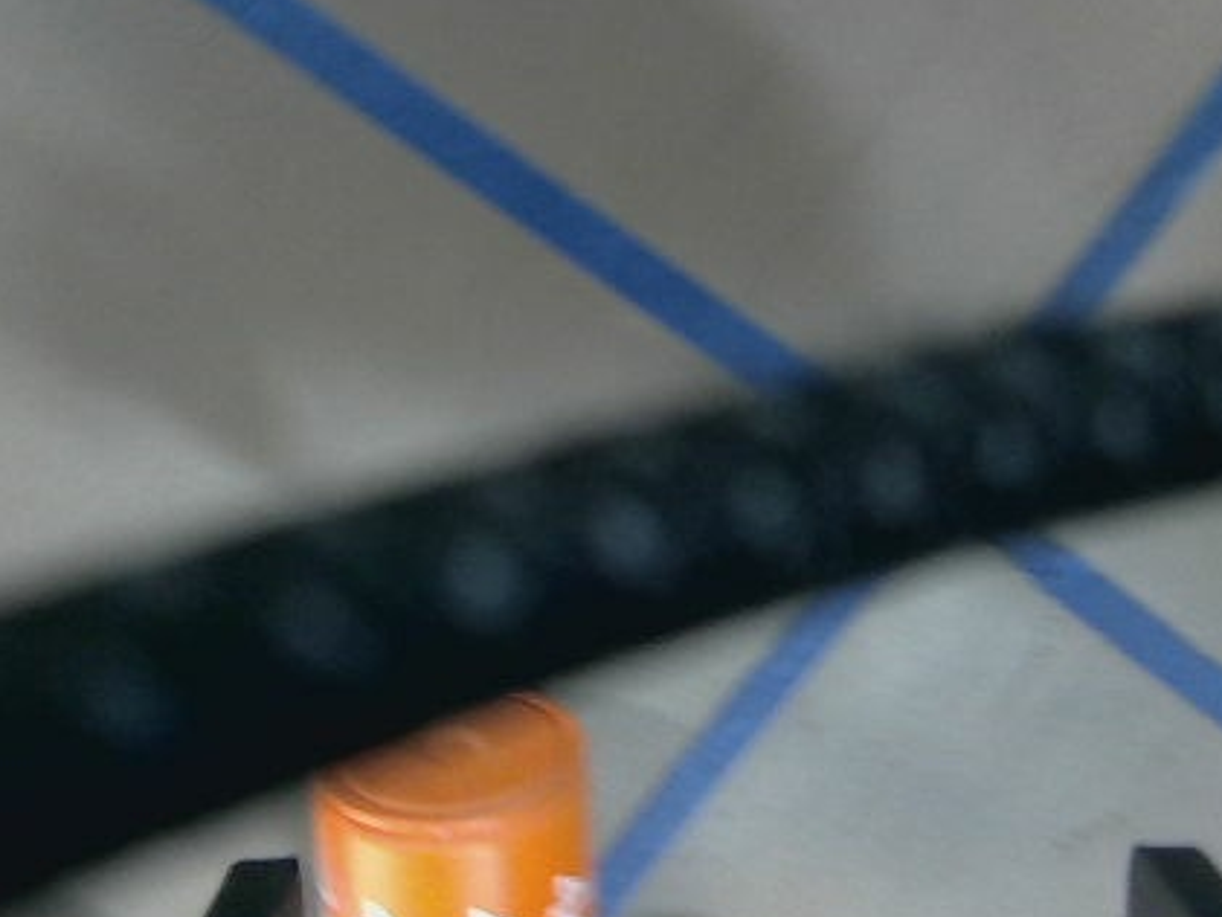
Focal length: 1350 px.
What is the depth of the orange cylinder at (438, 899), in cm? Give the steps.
Real size ≈ 4.6 cm
Opposite edges: (324, 907), (594, 890)
Apparent size = √((594 - 324)² + (907 - 890)²) = 271 px
Depth = focal length × real size / apparent size = 1350 × 4.6 / 271 = 22.9 cm
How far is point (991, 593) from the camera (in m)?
0.259
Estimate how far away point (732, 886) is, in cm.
27.0
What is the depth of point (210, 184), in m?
0.223
